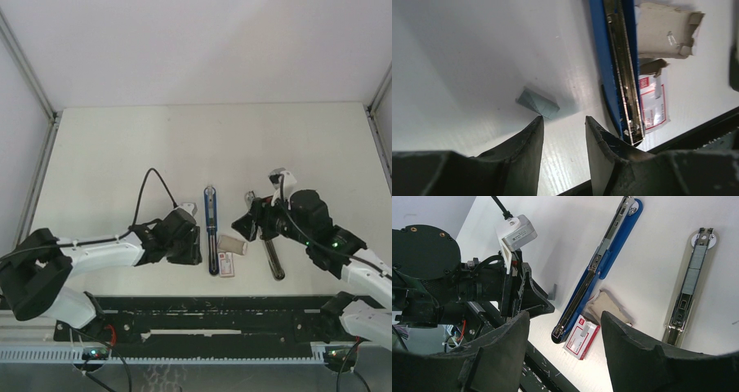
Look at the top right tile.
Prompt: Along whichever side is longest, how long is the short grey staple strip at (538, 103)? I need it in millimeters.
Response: 36 mm

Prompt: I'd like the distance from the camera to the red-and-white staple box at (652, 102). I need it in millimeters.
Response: 165 mm

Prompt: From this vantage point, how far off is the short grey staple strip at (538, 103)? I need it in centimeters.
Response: 15 cm

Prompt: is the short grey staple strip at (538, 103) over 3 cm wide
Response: No

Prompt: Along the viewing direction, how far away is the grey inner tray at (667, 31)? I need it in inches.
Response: 6 in

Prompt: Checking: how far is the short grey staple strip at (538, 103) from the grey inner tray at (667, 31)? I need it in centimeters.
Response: 13 cm

